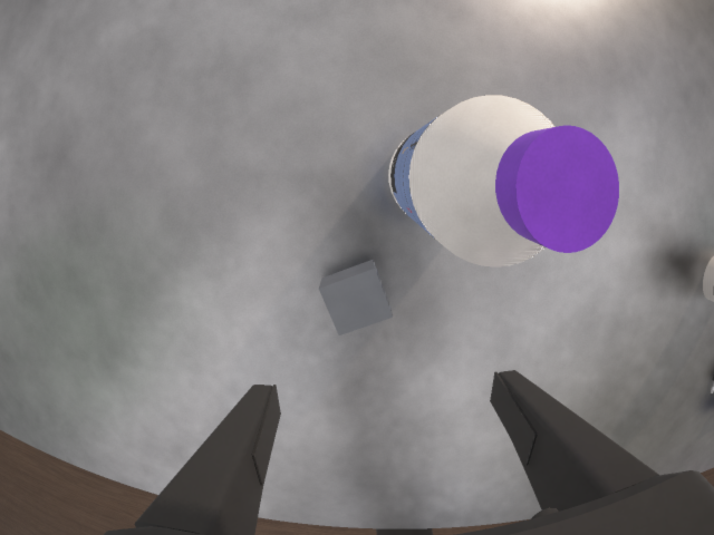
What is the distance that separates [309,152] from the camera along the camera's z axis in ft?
0.710

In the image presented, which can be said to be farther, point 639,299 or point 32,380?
point 32,380

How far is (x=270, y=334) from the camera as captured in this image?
0.247 metres

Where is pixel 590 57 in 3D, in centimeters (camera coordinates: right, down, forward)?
(16.5, -14.8, 19.6)

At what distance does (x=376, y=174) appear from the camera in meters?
0.220

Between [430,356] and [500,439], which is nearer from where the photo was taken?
[430,356]

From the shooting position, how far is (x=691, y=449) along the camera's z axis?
0.972ft

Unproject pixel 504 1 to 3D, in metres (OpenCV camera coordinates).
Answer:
(0.098, -0.177, 0.188)

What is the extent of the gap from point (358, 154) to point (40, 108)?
262 mm

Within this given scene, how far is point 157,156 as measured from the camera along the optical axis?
0.706ft

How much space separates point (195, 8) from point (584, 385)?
41.0 centimetres

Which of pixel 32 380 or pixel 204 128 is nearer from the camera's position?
pixel 204 128

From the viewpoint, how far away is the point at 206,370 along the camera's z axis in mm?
255

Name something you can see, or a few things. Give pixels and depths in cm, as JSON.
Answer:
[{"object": "bottle", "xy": [532, 182], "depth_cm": 7.4}, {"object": "block", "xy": [355, 298], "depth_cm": 21.6}]

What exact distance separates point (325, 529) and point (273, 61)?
1.992 meters

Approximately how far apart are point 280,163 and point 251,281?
0.259 feet

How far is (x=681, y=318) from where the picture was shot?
0.811 ft

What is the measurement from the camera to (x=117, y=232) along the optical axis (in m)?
0.228
